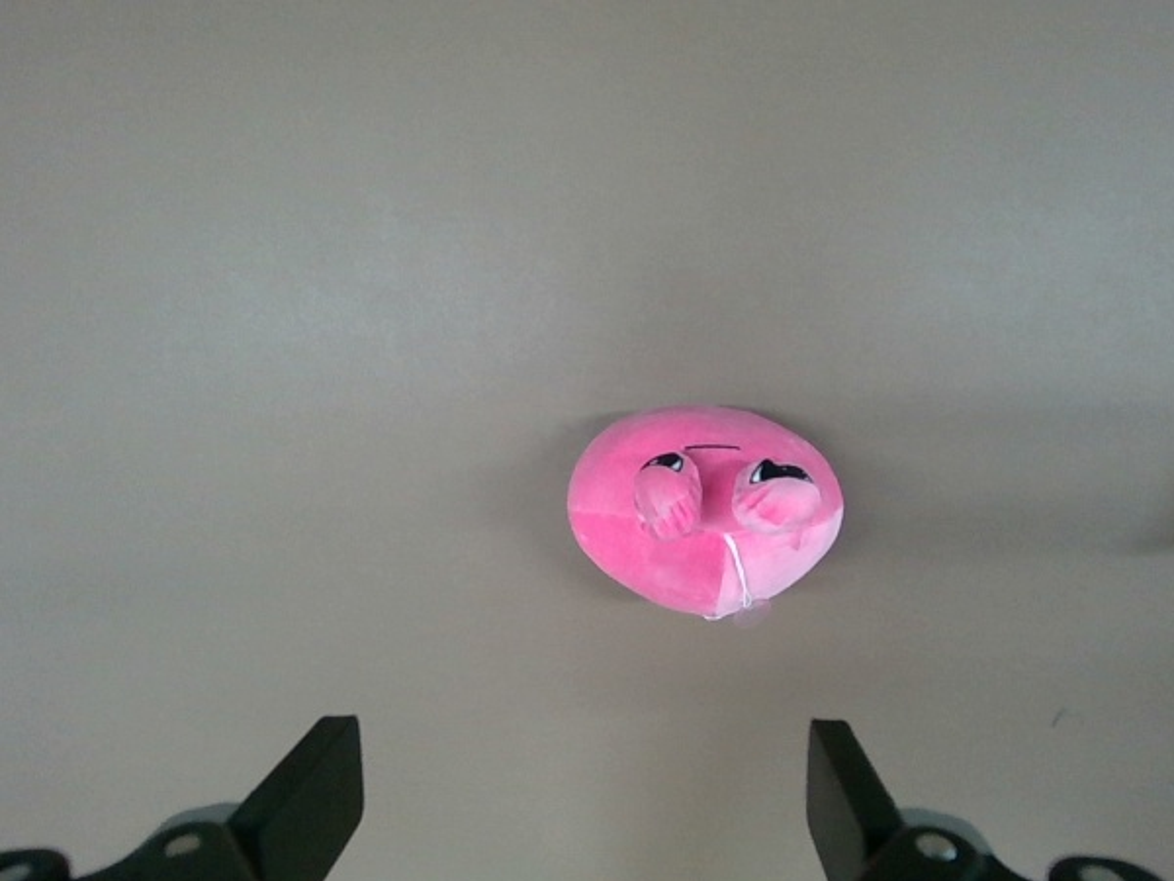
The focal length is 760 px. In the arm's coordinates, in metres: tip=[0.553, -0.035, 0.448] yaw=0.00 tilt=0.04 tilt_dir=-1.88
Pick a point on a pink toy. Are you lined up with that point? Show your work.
Pink toy: pixel (707, 510)
Where the gripper would land: (623, 509)
Error right in the picture ≈ 0.053 m
Error up in the picture ≈ 0.003 m
Picture right, in the arm's axes = (cos(yaw), sin(yaw)) = (cos(0.00), sin(0.00)) = (1.000, 0.000)
Picture up, in the arm's axes = (-sin(yaw), cos(yaw)) = (0.000, 1.000)
Move = error right × picture right + error up × picture up = 0.053 × (1.000, 0.000) + 0.003 × (0.000, 1.000) = (0.053, 0.003) m
Goal = tip + move = (0.553, -0.035) + (0.053, 0.003) = (0.606, -0.032) m
Length of the move = √(0.053² + 0.003²) = 0.053 m
Lined up (within 0.02 m)? 0.053 ≥ 0.02, so no
